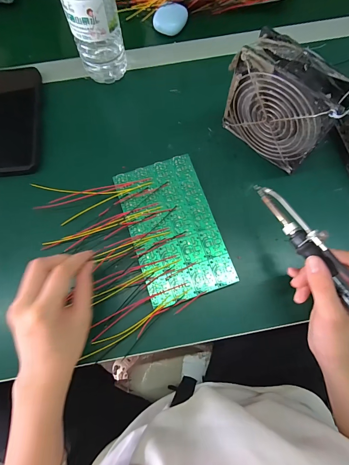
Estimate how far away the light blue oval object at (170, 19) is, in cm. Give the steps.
Edge pixels: (152, 19), (187, 19)
Actual size ≈ 5.6 cm
Size in pixels = 187 − 152 = 35 px
Focal length ≈ 280 px
Distance = focal length × actual size ÷ size in pixels = 280 × 5.6 ÷ 35 = 44.8 cm
